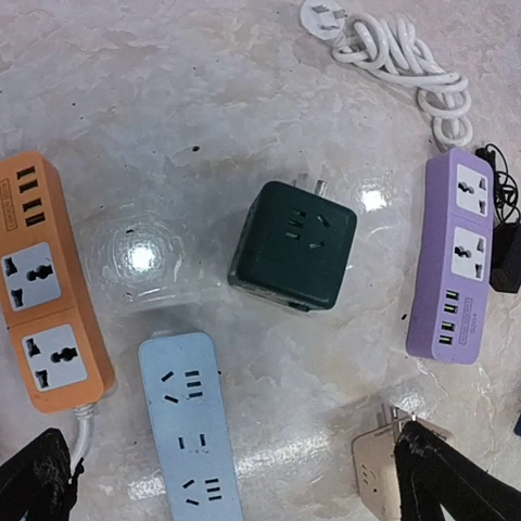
1. Question for the scene: gripper goes 0.08 m ahead in its facing direction — is the purple power strip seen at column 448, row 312 still beyond it? (Y/N)
Y.
2. What's the depth to the black cube adapter seen at column 513, row 246? Tell me briefly.
It's 0.247 m away.
3. Compute the lateral displacement of the black cube adapter seen at column 513, row 246 from the center of the fingertips. Tell me briefly.
0.228 m right or so.
4. gripper has to go right for the purple power strip? (Y/N)
Y.
